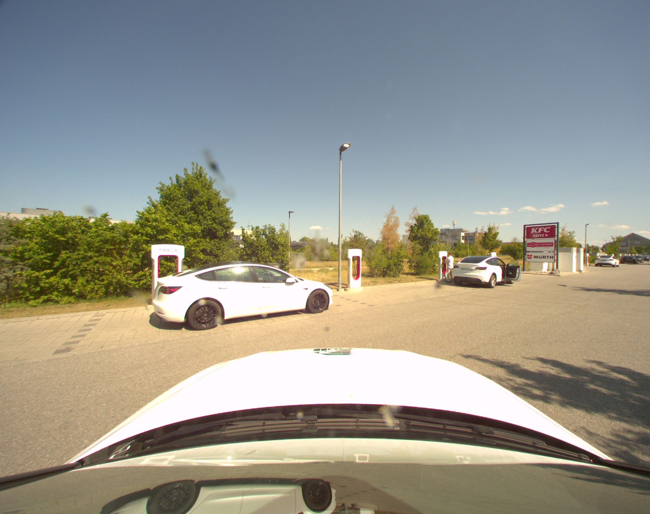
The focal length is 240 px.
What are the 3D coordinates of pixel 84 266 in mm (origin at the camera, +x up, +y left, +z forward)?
(-350, 8063, 8002)

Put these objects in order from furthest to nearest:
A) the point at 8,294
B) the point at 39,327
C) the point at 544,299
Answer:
the point at 544,299
the point at 8,294
the point at 39,327

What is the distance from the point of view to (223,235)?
40.3 ft

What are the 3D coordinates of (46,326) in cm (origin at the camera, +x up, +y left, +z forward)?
(-152, 610, 524)

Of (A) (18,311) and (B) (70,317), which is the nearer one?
(B) (70,317)

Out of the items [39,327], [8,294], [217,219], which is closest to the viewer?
[39,327]

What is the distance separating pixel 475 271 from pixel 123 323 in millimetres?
13937

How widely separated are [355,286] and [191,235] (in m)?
7.05

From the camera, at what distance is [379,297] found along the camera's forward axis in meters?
9.42

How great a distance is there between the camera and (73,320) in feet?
18.6

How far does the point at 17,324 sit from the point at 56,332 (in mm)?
1478

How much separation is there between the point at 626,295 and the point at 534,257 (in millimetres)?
14257

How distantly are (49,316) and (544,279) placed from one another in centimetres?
2390

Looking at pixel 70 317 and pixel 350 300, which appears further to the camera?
pixel 350 300

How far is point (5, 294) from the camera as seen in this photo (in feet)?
25.4

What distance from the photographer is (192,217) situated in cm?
1110

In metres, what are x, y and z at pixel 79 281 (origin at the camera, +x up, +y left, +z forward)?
(-0.83, 7.97, 7.76)

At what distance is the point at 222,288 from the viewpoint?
5508 mm

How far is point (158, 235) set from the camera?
28.0 ft

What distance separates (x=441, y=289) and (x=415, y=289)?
4.23 ft

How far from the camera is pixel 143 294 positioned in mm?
8839

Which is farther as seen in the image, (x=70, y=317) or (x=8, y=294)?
(x=8, y=294)

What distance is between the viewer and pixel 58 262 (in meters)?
7.22
